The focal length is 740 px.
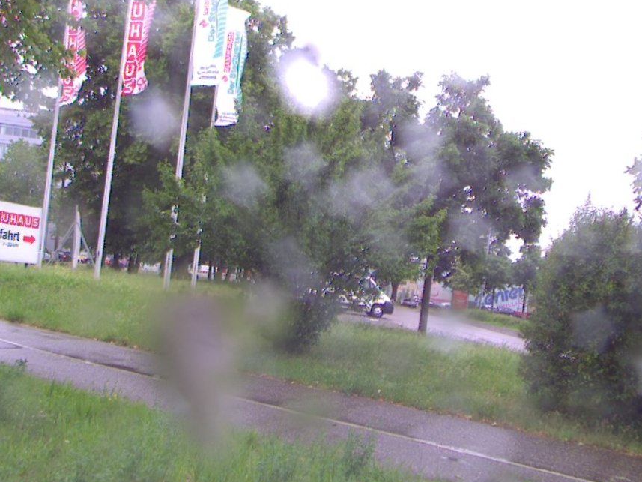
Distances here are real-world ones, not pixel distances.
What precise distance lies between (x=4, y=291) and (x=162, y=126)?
95.2 ft

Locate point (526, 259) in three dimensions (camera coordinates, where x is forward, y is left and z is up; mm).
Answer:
(52821, -14774, -1342)

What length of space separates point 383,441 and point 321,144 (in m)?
7.81

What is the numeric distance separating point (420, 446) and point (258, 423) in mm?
1704

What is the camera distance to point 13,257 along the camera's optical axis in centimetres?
2685

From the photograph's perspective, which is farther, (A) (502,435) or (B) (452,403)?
(B) (452,403)

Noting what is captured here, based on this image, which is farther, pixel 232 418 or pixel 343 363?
pixel 343 363

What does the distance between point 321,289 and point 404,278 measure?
5.32ft

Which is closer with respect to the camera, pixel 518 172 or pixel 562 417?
pixel 562 417

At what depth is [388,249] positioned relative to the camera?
12.4 m

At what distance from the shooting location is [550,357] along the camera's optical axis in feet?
32.6

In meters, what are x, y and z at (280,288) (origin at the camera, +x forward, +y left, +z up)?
(13.68, 0.75, -0.86)

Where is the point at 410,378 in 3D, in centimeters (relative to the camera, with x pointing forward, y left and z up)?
(1076, -133, -197)

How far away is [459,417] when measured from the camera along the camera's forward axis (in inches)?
372

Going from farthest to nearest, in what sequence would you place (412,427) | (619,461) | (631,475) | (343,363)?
(343,363) > (412,427) > (619,461) > (631,475)

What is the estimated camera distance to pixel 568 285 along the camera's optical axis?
383 inches

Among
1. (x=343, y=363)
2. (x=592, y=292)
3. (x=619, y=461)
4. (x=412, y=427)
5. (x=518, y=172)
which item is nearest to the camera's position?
(x=619, y=461)

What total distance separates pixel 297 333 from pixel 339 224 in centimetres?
219

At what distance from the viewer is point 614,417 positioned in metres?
9.33

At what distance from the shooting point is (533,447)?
793 centimetres

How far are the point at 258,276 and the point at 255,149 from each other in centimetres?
233

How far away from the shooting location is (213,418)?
7752 millimetres

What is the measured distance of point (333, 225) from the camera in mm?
13336
